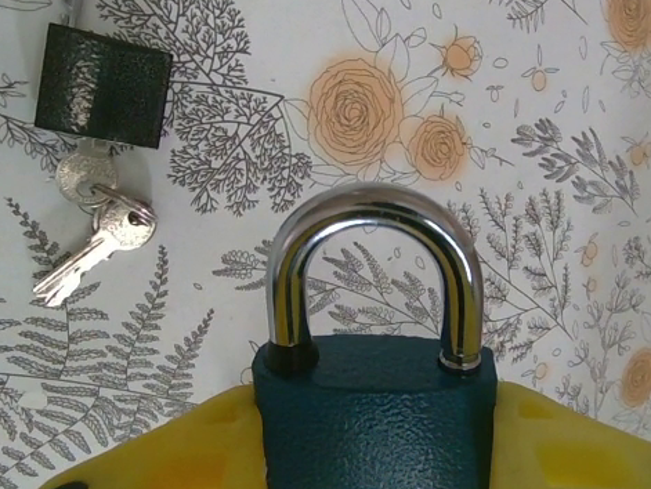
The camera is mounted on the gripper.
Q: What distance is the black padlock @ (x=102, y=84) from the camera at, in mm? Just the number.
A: 150
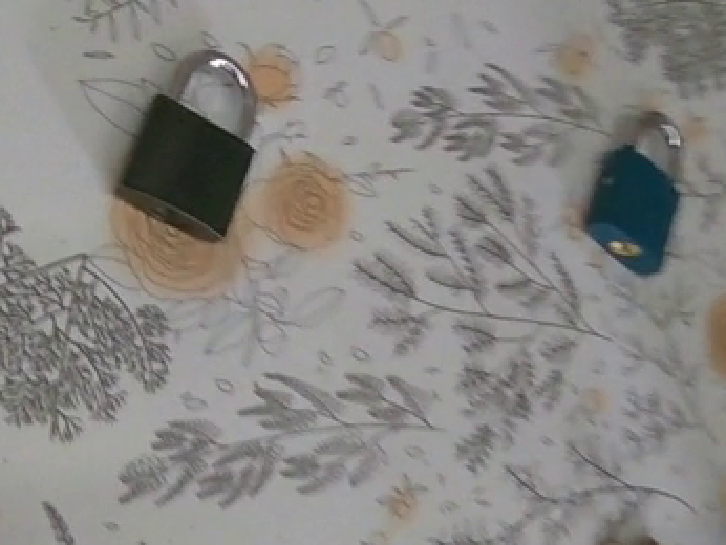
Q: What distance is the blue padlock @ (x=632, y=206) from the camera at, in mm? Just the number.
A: 322
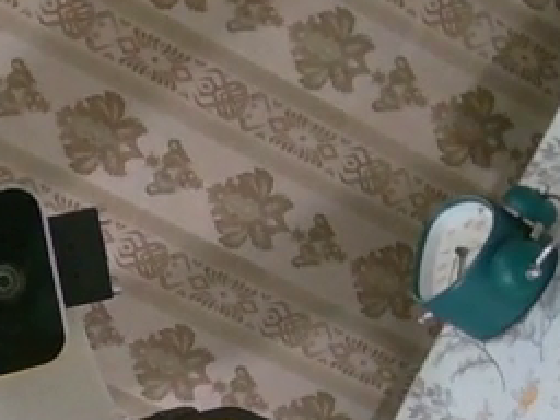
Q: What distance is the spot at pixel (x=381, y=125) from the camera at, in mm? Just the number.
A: 730
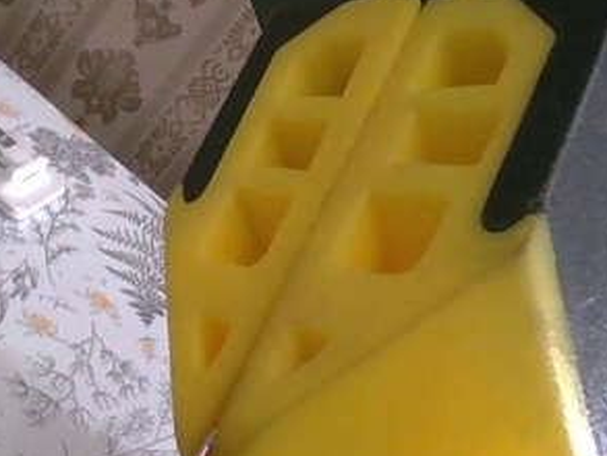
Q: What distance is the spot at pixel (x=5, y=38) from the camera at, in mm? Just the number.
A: 720
